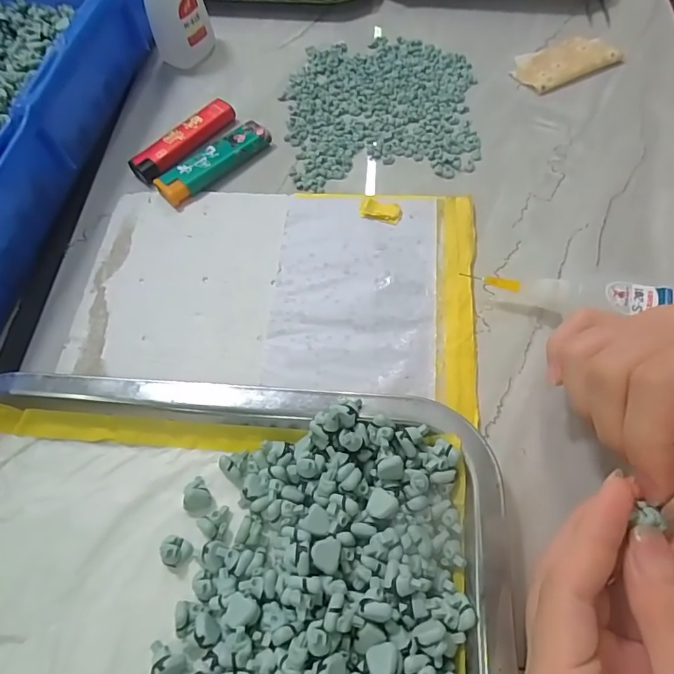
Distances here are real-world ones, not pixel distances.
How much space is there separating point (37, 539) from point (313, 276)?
18.2cm

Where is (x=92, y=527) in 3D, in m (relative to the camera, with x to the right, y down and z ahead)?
(-0.110, 0.086, 0.218)

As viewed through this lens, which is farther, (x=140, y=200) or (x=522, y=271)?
(x=140, y=200)

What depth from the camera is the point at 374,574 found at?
187mm

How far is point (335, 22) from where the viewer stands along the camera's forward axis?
385 millimetres

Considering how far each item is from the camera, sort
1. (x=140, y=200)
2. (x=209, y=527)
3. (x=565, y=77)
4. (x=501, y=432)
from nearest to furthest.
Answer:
1. (x=209, y=527)
2. (x=501, y=432)
3. (x=140, y=200)
4. (x=565, y=77)

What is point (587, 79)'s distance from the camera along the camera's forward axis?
34.0cm

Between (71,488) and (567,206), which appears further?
(567,206)

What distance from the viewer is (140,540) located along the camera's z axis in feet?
0.706

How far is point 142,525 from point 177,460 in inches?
1.24

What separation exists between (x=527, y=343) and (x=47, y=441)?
247 mm

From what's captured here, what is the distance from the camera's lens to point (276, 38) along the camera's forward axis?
0.383 metres

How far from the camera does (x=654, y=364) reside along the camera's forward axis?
162mm

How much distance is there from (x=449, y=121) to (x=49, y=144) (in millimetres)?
249

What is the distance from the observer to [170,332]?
26.2 centimetres

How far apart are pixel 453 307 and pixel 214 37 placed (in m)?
0.295

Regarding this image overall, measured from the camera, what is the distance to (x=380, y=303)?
261 mm

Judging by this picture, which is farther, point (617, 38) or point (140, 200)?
point (617, 38)

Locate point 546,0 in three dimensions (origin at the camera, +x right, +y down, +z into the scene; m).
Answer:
(0.163, -0.261, 0.376)

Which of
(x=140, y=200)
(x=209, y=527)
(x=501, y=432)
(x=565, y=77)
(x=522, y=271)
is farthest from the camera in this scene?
(x=565, y=77)

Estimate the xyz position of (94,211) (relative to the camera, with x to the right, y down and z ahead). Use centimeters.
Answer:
(-15.5, -8.1, 31.0)

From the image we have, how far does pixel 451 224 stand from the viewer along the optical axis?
0.282 metres

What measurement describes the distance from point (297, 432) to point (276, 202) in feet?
0.491
